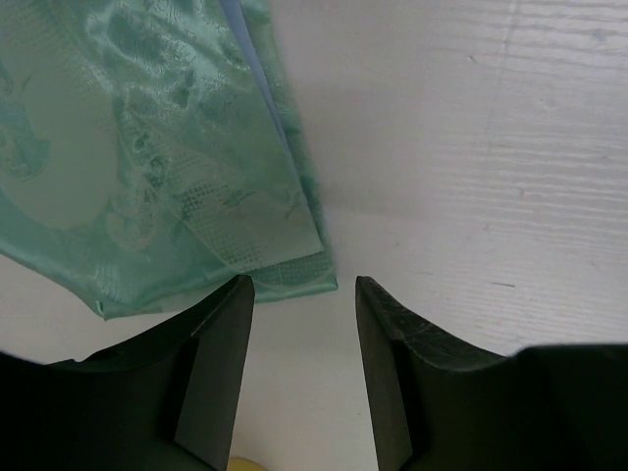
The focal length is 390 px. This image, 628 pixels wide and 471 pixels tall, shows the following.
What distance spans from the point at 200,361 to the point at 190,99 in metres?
0.120

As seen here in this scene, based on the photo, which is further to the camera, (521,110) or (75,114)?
(75,114)

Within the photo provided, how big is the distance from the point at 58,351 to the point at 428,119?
11.81 inches

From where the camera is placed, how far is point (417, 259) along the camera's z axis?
177 millimetres

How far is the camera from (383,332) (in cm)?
8.9

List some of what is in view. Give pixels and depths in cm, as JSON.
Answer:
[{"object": "mint-green cloth", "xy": [148, 147], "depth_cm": 17.0}]

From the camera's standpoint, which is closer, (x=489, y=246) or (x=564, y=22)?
(x=564, y=22)

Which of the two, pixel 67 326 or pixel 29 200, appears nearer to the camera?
pixel 29 200

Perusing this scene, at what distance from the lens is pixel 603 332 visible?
0.168 metres

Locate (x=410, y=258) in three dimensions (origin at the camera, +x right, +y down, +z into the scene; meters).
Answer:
(0.043, 0.008, 0.178)

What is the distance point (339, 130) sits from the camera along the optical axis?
0.541 feet

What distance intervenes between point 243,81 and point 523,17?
0.107 meters

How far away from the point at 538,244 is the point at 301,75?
0.122 meters

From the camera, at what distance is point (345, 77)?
15.6 centimetres

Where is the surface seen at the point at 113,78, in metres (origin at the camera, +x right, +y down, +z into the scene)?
(-0.086, -0.069, 0.161)

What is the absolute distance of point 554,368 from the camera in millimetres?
33

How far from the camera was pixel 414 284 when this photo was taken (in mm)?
182

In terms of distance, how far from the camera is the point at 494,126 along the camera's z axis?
147 mm
